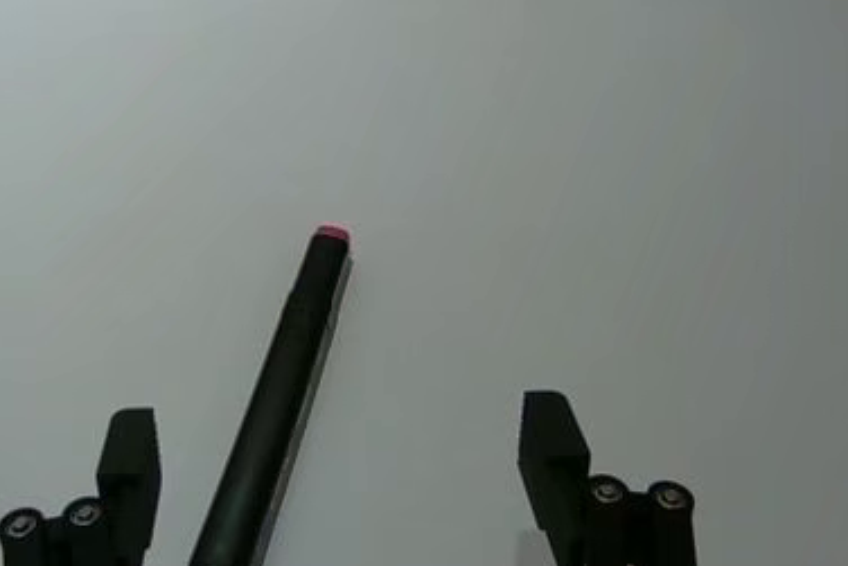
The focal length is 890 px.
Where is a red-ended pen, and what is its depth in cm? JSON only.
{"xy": [231, 544], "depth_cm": 23.4}
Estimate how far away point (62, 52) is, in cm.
39.1
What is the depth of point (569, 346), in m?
0.302
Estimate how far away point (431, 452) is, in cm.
27.5
